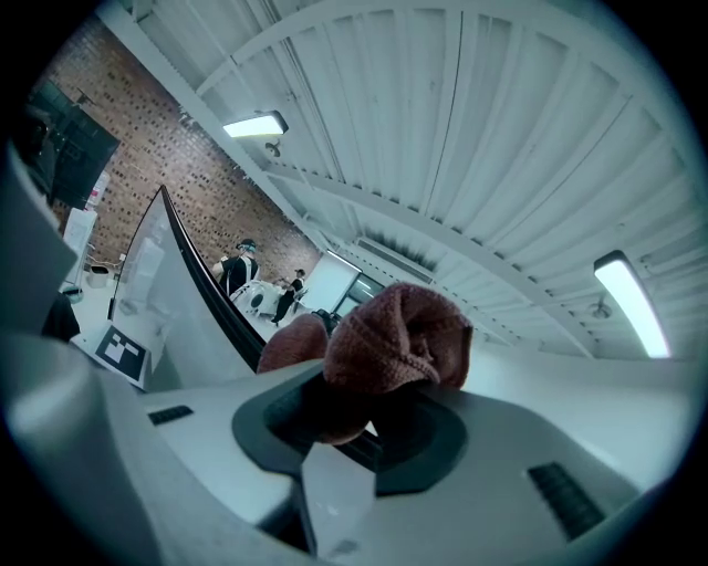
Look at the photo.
Input: Could you estimate how far the bunched reddish-brown knitted cloth at (395, 335) is from the camera? Give it in meters. Return JSON.
Output: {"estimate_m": 0.07}
Input: Estimate the distance from the camera to the spot at pixel (264, 157). Give it in meters. Return JSON.
Output: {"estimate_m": 2.23}
Input: Nearer to camera: the spot at pixel (272, 196), or the spot at pixel (219, 243)? Return JSON.
Output: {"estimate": "spot at pixel (219, 243)"}
Input: Which has more distance from the camera: the spot at pixel (399, 205) or the spot at pixel (391, 154)? Return JSON.
Output: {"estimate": "spot at pixel (399, 205)"}
Input: distance between the bunched reddish-brown knitted cloth at (395, 335) and the spot at pixel (219, 243)? Give it in meters. Return JSON.
Output: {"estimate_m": 3.34}
Input: i need the depth for the spot at pixel (479, 245)
Give it in meters. Return JSON.
Output: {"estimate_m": 1.36}
Input: Determine whether the spot at pixel (315, 135) is positioned at a distance of less than 2 meters from the camera. Return JSON.
Output: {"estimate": true}
